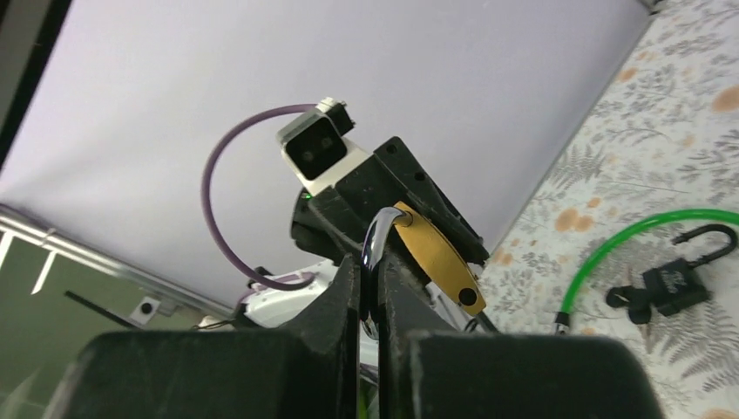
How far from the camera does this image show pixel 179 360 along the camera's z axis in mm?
33

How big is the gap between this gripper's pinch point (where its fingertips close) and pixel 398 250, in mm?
74

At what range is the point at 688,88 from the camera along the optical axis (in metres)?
0.560

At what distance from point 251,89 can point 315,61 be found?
134 millimetres

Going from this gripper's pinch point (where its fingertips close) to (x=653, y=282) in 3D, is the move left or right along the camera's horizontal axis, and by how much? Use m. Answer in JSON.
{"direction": "right", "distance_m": 0.328}

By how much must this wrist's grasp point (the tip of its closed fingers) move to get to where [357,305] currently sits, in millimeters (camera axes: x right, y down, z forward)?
(-3, 4, -58)

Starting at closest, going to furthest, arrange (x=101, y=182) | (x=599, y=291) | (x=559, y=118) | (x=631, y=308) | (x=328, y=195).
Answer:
(x=328, y=195), (x=631, y=308), (x=599, y=291), (x=101, y=182), (x=559, y=118)

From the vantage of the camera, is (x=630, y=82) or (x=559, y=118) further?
(x=559, y=118)

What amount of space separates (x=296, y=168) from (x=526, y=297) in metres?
0.512

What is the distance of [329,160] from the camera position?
0.299 metres

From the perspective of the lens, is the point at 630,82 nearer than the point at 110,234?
Yes

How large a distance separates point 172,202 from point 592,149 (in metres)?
0.815

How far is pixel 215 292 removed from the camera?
2.724 feet

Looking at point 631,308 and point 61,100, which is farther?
point 61,100

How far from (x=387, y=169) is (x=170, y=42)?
62.8 centimetres

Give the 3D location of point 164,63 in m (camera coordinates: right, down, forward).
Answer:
(-0.386, -0.278, 0.690)

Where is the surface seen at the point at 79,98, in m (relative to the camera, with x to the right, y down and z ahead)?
(-0.542, -0.213, 0.689)

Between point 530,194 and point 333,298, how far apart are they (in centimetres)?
80.8

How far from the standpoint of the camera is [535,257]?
67.5 cm

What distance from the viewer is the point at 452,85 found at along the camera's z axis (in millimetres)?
771

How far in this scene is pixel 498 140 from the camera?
817mm

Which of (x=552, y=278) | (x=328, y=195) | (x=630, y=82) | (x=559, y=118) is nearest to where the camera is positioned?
(x=328, y=195)

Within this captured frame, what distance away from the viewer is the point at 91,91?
2.255 ft

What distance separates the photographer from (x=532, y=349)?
1.30 inches

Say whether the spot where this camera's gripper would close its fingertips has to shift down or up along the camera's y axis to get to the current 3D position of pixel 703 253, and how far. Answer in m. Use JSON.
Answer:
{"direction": "down", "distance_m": 0.028}

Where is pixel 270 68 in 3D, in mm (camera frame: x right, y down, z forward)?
(-196, -277, 716)

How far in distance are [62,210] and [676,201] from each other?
1.047 metres
